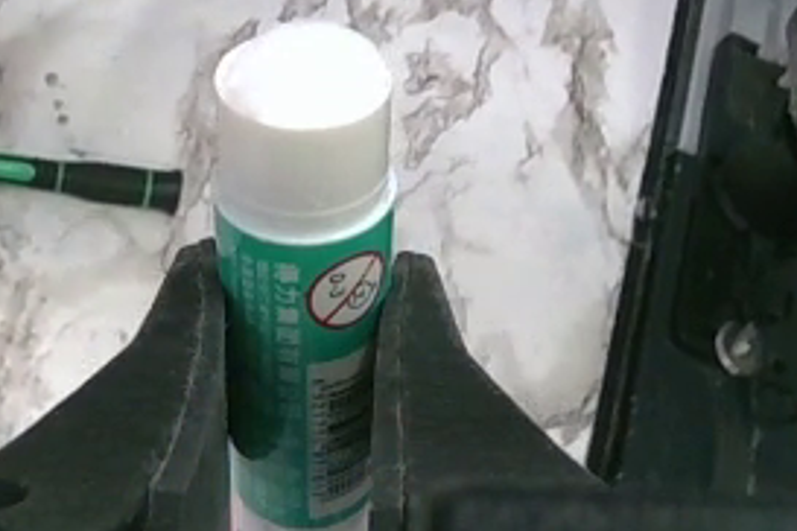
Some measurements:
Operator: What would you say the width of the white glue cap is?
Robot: 1.6 cm
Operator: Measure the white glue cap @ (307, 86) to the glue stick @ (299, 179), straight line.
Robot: 0.9 cm
